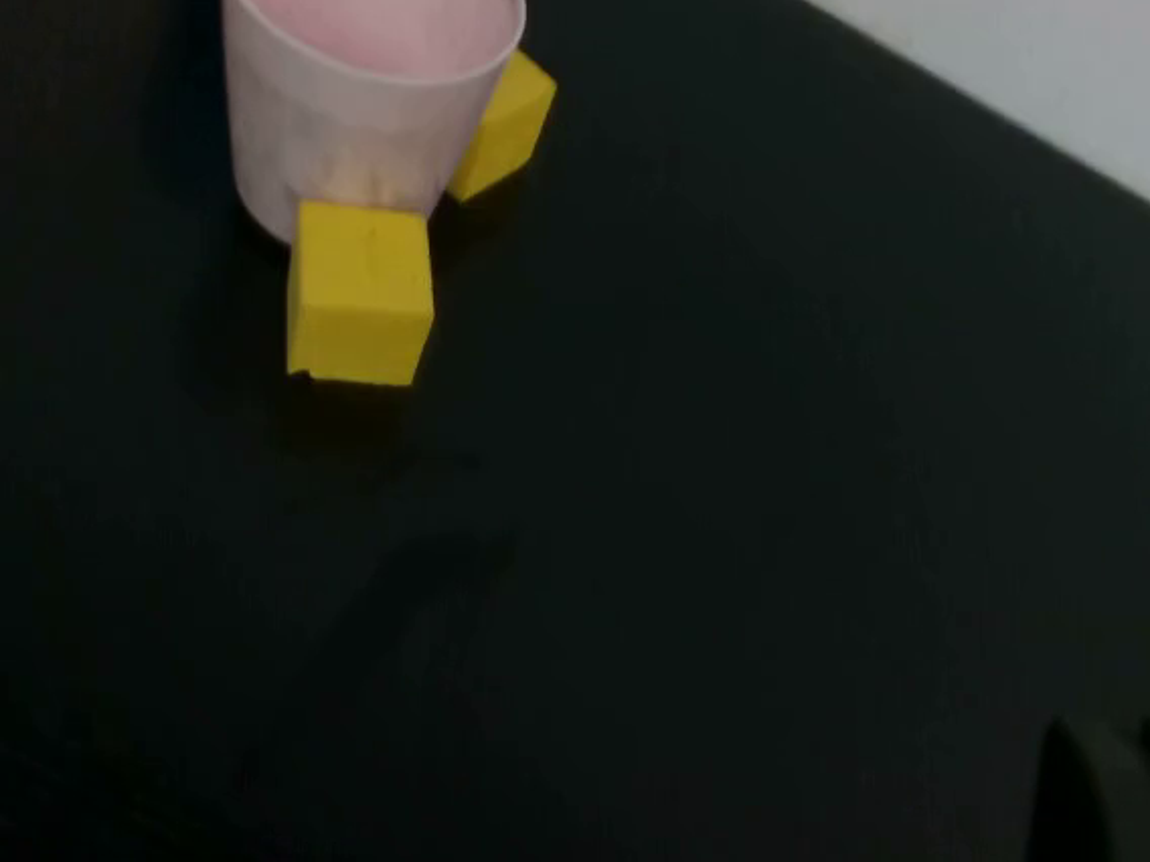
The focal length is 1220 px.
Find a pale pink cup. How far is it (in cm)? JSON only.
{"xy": [331, 130], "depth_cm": 32.2}
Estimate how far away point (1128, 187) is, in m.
0.564
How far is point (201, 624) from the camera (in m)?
0.305
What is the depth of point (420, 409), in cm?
36.0
